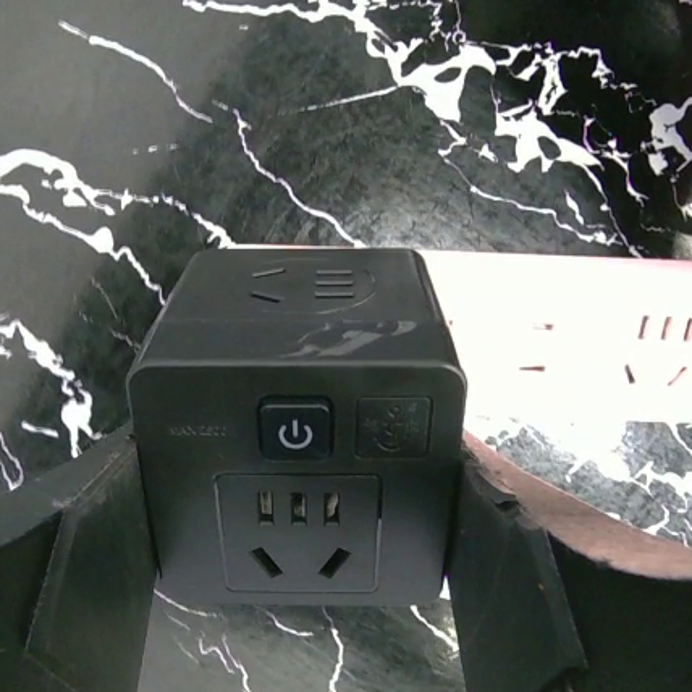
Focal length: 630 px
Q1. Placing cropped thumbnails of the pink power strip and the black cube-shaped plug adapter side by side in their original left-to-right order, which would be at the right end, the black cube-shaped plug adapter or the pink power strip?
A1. the pink power strip

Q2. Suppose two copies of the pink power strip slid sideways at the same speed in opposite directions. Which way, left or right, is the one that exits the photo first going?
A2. right

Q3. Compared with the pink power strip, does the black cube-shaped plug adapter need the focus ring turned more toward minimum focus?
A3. yes

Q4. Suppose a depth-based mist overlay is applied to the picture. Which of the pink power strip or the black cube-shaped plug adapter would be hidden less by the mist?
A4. the black cube-shaped plug adapter

